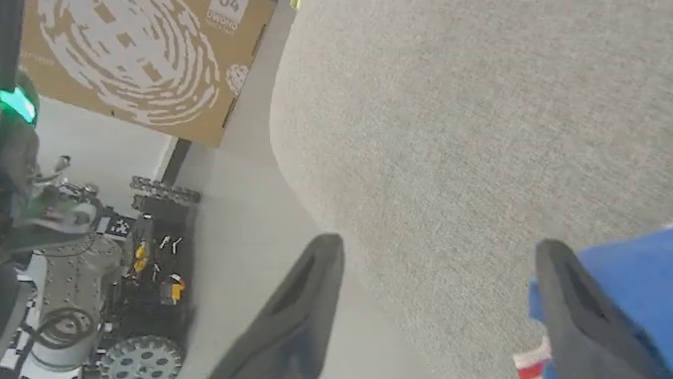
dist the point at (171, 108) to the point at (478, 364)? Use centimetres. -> 144.6cm
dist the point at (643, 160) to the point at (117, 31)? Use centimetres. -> 148.6cm
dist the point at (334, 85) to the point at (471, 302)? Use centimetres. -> 20.2cm
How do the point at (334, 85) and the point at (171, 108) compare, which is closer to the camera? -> the point at (334, 85)
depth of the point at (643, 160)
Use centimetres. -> 13.9cm
